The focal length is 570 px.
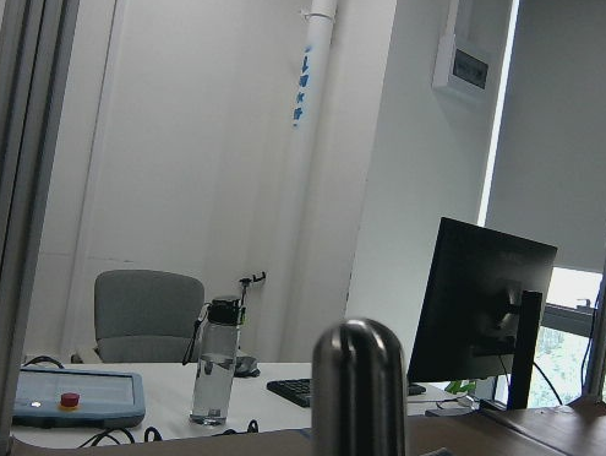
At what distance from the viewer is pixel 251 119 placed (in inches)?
117.90

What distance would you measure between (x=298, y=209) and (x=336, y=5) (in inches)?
39.67

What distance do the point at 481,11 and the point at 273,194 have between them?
4.660ft

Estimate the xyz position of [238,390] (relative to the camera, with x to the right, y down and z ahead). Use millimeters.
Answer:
(-149, 373, 1305)

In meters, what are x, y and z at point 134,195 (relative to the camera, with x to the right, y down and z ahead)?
(-0.784, -0.150, 2.679)

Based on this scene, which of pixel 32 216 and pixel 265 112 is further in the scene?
pixel 265 112

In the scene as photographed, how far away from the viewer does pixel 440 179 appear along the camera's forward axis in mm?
2802

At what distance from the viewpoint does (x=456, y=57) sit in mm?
2722

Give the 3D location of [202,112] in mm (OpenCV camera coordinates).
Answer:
(-494, -570, 2842)

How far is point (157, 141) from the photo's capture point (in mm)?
2727

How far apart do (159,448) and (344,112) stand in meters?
2.22

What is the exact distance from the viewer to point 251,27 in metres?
2.96

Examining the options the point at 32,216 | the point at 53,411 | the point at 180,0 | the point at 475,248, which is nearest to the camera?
the point at 32,216

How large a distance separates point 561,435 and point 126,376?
0.84 metres

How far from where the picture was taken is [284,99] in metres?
3.09

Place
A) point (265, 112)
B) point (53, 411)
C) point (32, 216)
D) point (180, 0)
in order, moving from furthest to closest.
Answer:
point (265, 112) > point (180, 0) > point (53, 411) > point (32, 216)

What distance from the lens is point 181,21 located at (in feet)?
9.03

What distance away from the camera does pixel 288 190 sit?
2.81 meters

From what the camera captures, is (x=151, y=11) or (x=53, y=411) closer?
(x=53, y=411)

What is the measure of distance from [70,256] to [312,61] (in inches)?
56.39

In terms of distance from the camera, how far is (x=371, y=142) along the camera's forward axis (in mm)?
2540

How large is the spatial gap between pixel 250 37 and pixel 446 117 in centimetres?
107.7

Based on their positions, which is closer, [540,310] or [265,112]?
[540,310]
